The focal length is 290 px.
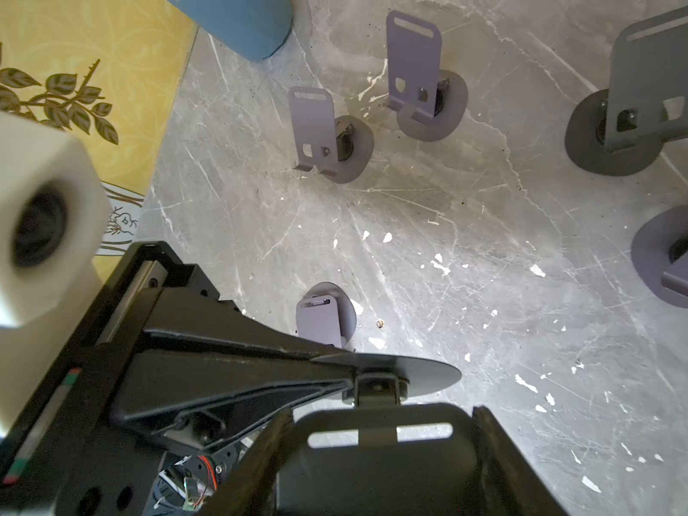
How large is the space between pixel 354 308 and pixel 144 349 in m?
0.27

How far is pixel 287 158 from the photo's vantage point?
43.2cm

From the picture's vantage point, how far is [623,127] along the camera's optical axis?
0.715 ft

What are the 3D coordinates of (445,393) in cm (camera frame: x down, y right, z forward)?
(13.9, 11.3, 30.9)

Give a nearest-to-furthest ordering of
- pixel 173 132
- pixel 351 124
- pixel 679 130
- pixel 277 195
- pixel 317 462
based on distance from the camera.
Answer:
pixel 317 462 < pixel 679 130 < pixel 351 124 < pixel 277 195 < pixel 173 132

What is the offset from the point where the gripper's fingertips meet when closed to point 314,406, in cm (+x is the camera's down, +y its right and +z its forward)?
(11.0, -4.4, 24.8)

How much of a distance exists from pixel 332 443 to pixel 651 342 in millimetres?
320

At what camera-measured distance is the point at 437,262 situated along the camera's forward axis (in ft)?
1.07

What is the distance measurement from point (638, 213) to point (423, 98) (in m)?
0.23

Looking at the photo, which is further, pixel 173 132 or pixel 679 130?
pixel 173 132

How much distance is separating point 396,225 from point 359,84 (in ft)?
0.62

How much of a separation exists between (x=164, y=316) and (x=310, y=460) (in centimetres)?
7.6

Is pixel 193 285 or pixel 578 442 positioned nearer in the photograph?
pixel 193 285

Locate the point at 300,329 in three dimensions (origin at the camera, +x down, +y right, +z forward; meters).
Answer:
(0.085, -0.053, 0.378)

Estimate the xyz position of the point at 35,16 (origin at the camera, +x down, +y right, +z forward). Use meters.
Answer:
(-0.309, -0.419, 0.455)

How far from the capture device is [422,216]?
0.34m

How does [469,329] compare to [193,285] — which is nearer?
[193,285]

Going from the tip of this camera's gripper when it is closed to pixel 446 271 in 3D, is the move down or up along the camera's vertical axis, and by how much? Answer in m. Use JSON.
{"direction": "up", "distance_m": 0.036}

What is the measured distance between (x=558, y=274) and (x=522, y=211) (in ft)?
0.23

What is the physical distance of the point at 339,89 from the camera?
0.41m

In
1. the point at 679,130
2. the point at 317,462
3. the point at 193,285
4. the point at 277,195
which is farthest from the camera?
the point at 277,195

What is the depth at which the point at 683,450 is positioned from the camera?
0.22 meters

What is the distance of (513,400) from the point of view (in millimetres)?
280

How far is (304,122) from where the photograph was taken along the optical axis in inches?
13.22

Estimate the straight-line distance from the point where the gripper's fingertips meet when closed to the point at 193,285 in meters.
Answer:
0.10

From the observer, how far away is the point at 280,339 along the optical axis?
0.382ft

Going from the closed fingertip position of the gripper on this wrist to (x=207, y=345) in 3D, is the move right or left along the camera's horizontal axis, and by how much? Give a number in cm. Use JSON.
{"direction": "left", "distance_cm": 6.0}
